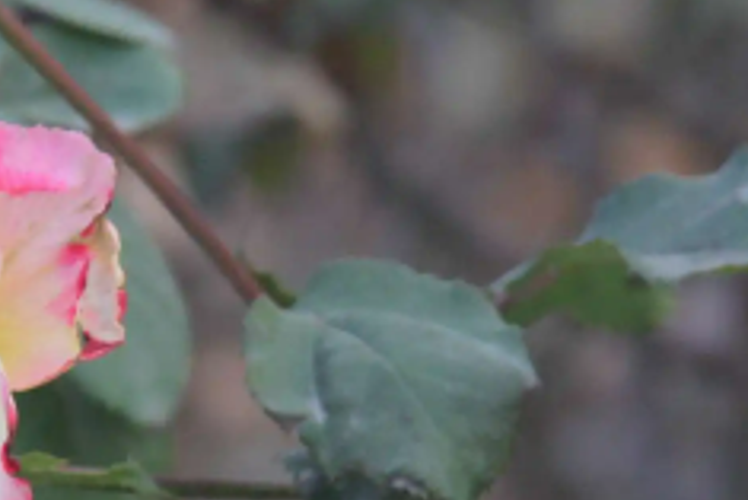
Depth reading at the small green leaflet at pixel (393, 380) in mm? Digits only. 375
